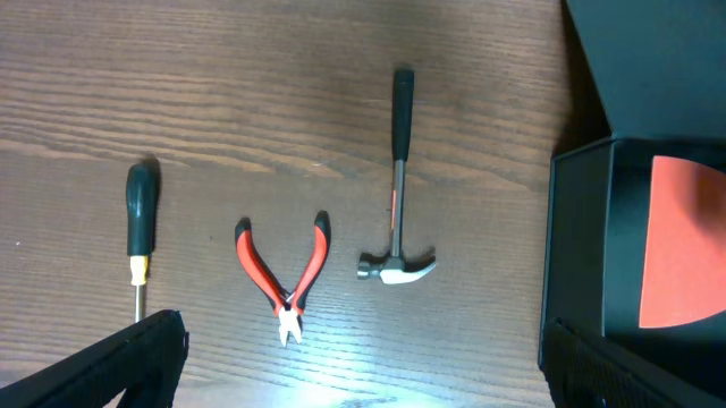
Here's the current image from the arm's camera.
Which half of the picture would contain the green-handled screwdriver at pixel 142,181, left or right, after a flip that keeps the left and right edges where they are? Return JSON. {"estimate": "left"}
If the green-handled screwdriver at pixel 142,181 had to be moved to sit on the centre marker, should it go left or right? Return JSON. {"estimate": "right"}
